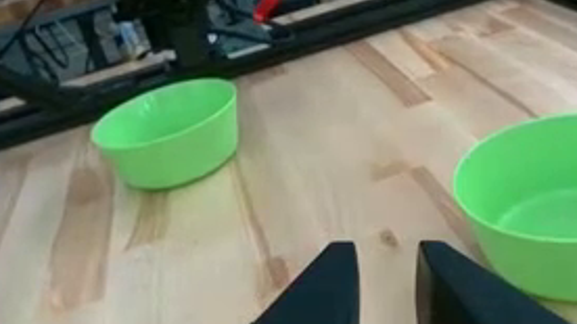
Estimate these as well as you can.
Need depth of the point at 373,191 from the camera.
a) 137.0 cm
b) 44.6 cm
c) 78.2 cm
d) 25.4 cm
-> b
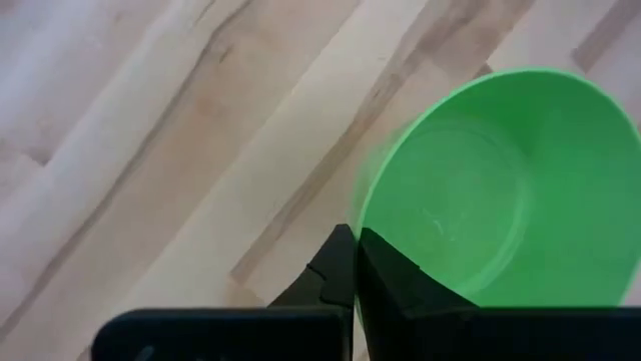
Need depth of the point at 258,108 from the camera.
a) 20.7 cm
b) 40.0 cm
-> a
